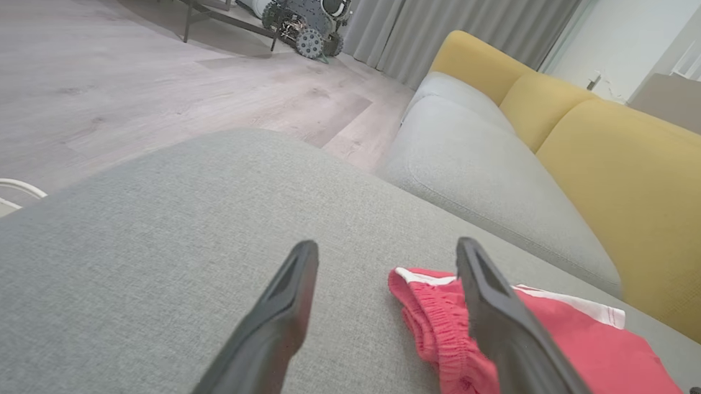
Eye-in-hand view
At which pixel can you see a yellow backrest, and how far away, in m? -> (643, 198), 0.8 metres
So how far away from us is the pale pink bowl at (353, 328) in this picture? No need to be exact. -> Not found.
